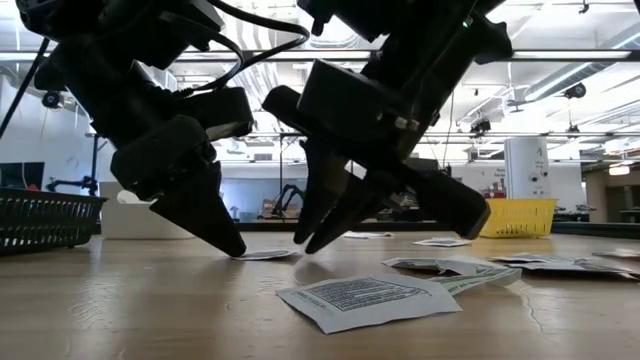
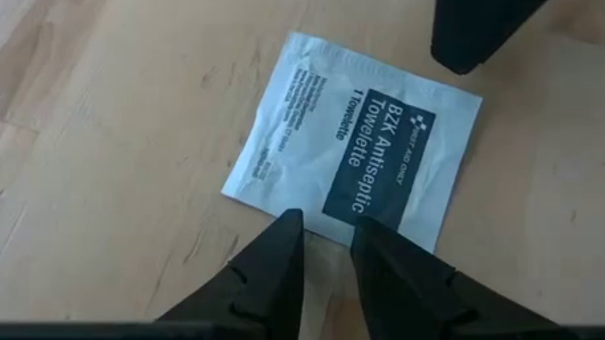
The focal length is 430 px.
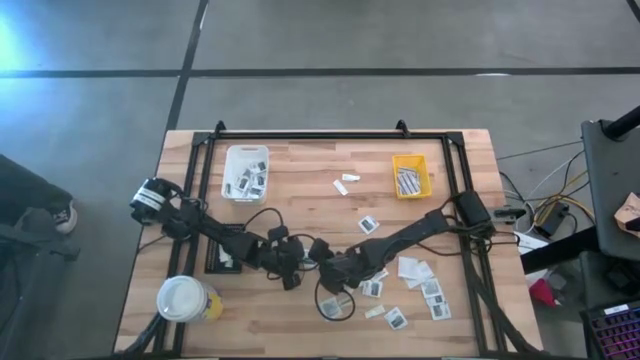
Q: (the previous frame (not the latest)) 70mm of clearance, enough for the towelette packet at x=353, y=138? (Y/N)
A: Y
